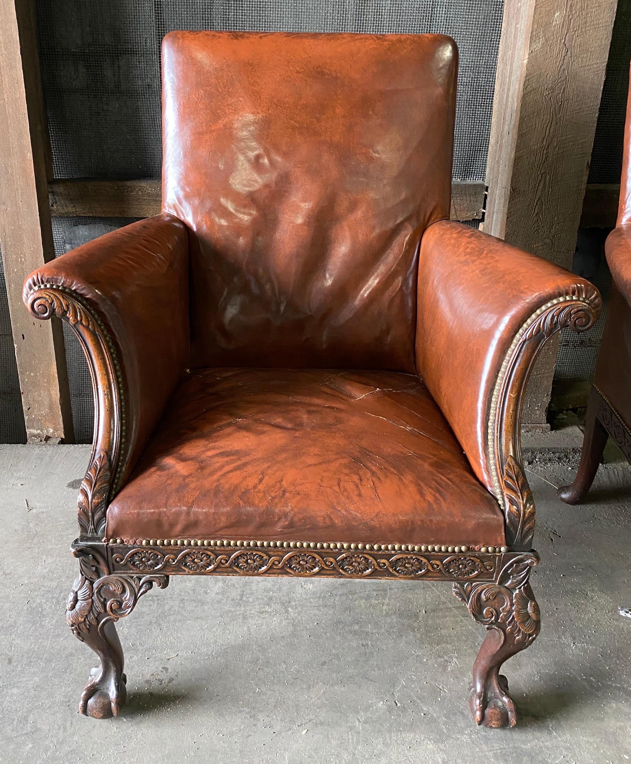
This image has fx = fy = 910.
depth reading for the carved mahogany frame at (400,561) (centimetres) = 129
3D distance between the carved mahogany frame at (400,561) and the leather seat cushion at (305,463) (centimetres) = 19
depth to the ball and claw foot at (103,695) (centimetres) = 141
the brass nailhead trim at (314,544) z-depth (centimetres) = 128
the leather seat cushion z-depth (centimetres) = 131
